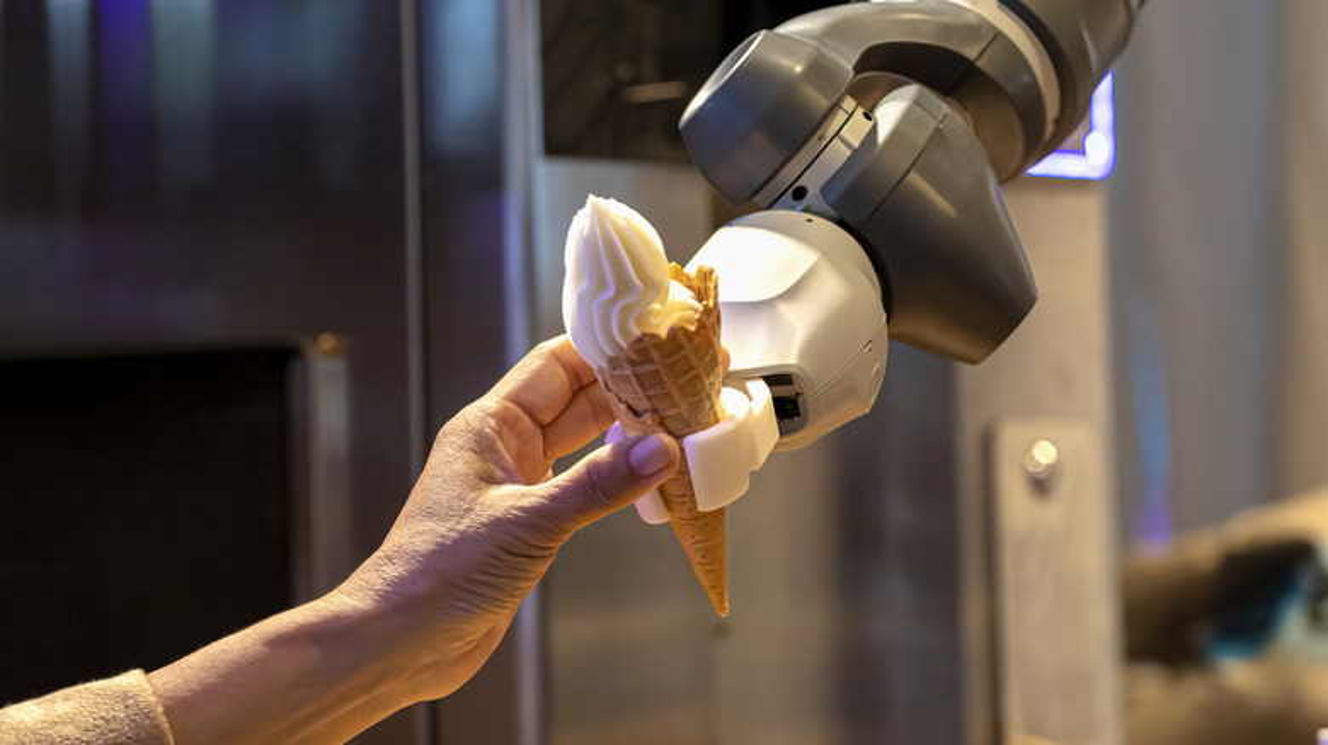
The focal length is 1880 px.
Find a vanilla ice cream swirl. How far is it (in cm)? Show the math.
Pixel: (618, 283)
Endpoints: (600, 198), (625, 351)
Size in the image = sqrt((625 - 600)**2 + (351 - 198)**2) = 155 px
Actual size ~ 6.4 cm
Distance from the camera = focal length * actual size / size in the image = 1880 * 6.4 / 155 = 77.6 cm
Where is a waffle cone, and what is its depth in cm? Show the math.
Pixel: (678, 410)
Endpoints: (671, 267), (715, 611)
Size in the image = sqrt((715 - 671)**2 + (611 - 267)**2) = 347 px
Actual size ~ 14.5 cm
Distance from the camera = focal length * actual size / size in the image = 1880 * 14.5 / 347 = 78.6 cm
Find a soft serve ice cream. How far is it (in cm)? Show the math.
Pixel: (651, 356)
Endpoints: (603, 199), (726, 614)
Size in the image = sqrt((726 - 603)**2 + (614 - 199)**2) = 433 px
Actual size ~ 17.9 cm
Distance from the camera = focal length * actual size / size in the image = 1880 * 17.9 / 433 = 77.7 cm
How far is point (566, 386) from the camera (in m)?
0.966
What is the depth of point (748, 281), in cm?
81.8
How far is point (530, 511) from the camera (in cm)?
84.4
